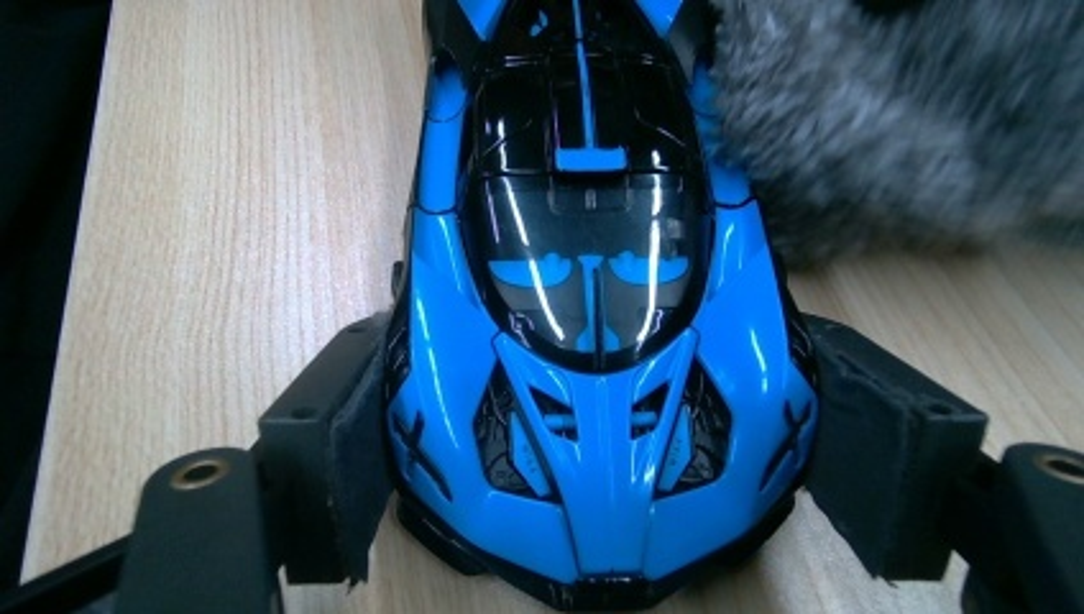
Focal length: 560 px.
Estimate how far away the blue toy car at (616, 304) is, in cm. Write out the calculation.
True span: about 5.6 cm
Edge pixels: (397, 304), (791, 304)
Apparent span = 791 - 397 = 394 px
Depth = focal length * true span / apparent span = 560 * 5.6 / 394 = 8.0 cm
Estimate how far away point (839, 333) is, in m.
0.08
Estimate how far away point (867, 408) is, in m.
0.07
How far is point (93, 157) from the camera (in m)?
0.14
